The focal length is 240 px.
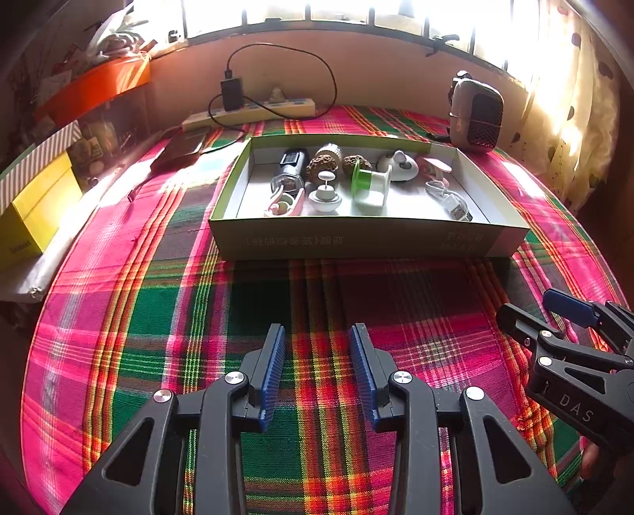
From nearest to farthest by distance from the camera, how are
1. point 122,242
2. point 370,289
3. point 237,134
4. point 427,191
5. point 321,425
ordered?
1. point 321,425
2. point 370,289
3. point 122,242
4. point 427,191
5. point 237,134

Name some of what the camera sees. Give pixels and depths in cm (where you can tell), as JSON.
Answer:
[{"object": "yellow box", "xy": [36, 210]}, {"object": "small heater", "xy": [478, 115], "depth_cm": 27.3}, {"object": "curtain", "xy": [575, 119]}, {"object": "white knob", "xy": [325, 192], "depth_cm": 18.0}, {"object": "shallow green-edged cardboard box", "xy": [369, 238], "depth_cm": 14.8}, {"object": "orange tray", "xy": [95, 87]}]

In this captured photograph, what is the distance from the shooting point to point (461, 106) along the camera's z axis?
0.28 meters

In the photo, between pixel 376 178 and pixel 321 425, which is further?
pixel 376 178

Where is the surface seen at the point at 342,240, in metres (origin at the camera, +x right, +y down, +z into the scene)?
(0.016, -0.018, 0.149)

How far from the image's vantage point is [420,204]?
0.684 ft

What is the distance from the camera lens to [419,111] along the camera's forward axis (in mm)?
489

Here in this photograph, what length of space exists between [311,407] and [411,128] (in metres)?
0.47

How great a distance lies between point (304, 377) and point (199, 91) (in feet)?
1.98

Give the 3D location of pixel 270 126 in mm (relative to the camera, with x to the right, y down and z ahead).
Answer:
(-78, -237, 352)

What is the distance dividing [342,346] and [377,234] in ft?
0.23

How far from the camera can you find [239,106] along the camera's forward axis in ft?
1.23

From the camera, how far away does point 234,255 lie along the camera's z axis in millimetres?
154

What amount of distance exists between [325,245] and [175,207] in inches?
6.41

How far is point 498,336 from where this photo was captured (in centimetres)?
12.4

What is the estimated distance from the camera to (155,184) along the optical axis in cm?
23.9

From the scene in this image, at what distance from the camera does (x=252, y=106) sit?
36.8 centimetres

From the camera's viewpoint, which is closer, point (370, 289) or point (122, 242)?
point (370, 289)
